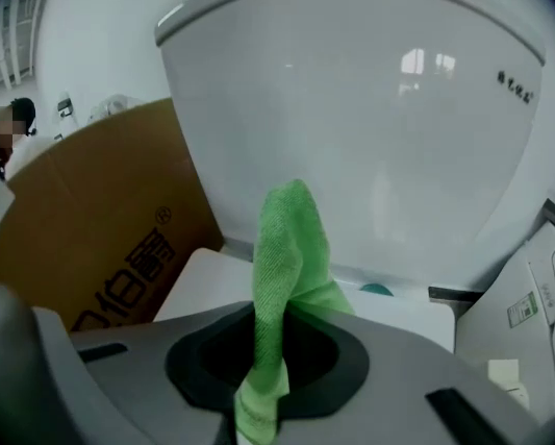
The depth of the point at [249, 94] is 100 millimetres.
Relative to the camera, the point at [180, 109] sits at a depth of 125 millimetres.
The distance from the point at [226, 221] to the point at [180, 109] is 150 millimetres.
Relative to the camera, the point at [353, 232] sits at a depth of 156 millimetres.
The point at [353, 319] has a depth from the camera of 72 millimetres.
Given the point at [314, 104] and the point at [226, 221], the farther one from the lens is the point at [226, 221].
